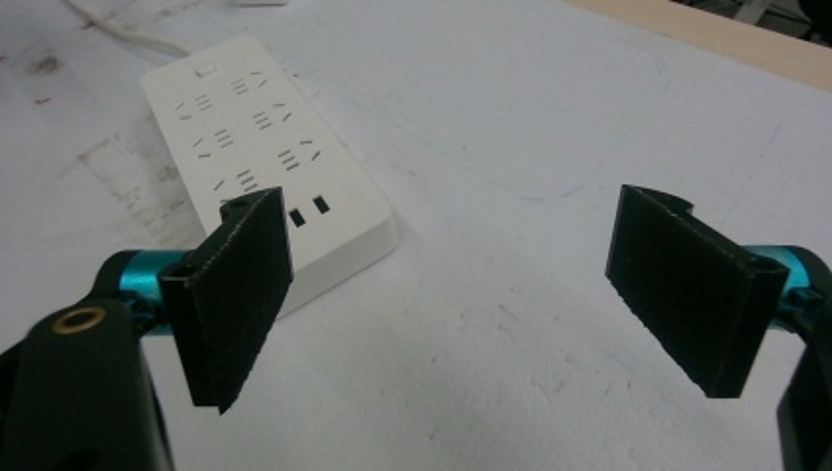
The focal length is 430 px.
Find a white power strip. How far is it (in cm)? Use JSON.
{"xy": [250, 138], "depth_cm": 25.3}
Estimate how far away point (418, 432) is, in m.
0.182
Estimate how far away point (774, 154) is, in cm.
25.2
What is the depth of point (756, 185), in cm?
24.0
